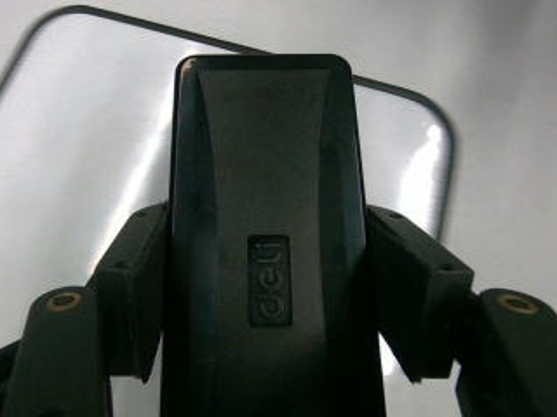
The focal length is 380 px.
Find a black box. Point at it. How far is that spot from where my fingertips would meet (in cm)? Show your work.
Where the fingertips would meet: at (263, 233), depth ≈ 11.4 cm
Black box: at (267, 252), depth ≈ 8.1 cm
Forward = object depth − fingertip depth = 8.1 − 11.4 = -3.3 cm
Right of the fingertips ≈ -0.2 cm
Down from the fingertips ≈ 0.2 cm
Distance = √(forward² + right² + down²) = √((-3.3)² + (-0.2)² + 0.2²) = 3.3 cm
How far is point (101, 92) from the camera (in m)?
0.14
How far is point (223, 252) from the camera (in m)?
0.08
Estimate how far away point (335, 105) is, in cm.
8.9
